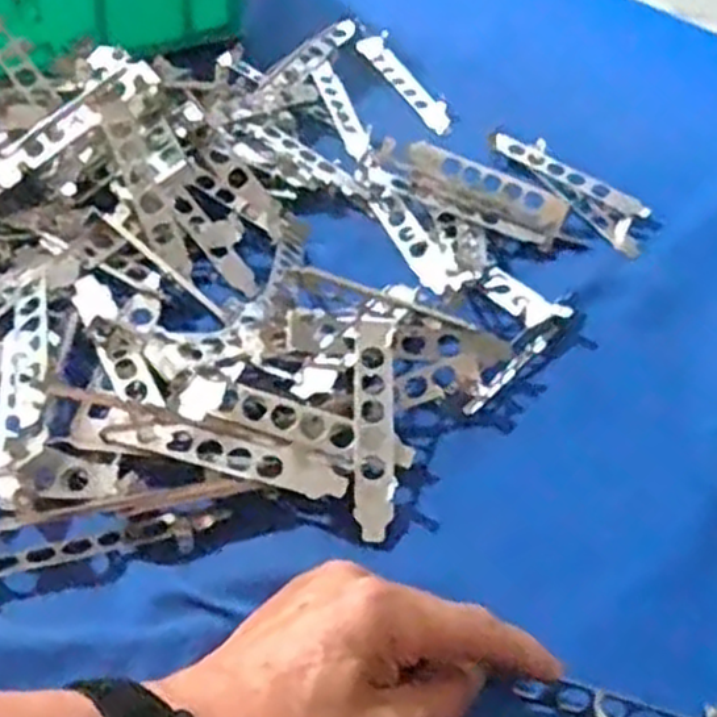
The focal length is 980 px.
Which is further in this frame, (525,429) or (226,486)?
(525,429)

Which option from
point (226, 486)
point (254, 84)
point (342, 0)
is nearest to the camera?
point (226, 486)

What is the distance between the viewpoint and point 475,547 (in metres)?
0.469

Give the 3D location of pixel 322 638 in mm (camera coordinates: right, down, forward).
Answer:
(-13, 100, 346)

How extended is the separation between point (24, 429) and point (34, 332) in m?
0.069

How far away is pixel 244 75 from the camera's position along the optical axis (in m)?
0.714

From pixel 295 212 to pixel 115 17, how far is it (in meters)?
0.227

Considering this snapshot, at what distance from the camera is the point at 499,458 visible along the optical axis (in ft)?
1.663

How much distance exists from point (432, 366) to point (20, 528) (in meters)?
0.218

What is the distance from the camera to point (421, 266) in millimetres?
607

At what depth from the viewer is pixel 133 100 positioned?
605 millimetres

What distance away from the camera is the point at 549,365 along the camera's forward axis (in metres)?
0.555

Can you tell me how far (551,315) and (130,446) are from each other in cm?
24.9

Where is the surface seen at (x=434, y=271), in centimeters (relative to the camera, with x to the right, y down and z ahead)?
(4.7, -5.3, 60.1)

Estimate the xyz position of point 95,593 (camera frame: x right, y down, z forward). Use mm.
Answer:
(-115, 103, 429)

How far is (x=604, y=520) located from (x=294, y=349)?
181 mm

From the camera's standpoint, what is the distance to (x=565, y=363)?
0.558m

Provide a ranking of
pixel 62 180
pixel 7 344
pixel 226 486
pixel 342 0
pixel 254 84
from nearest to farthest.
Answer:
pixel 226 486 < pixel 7 344 < pixel 62 180 < pixel 254 84 < pixel 342 0

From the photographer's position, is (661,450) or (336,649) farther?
(661,450)

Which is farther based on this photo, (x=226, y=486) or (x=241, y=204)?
(x=241, y=204)

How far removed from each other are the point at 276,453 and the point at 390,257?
0.653 feet

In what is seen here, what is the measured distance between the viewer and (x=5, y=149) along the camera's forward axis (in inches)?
23.26

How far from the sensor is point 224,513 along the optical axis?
18.13 inches
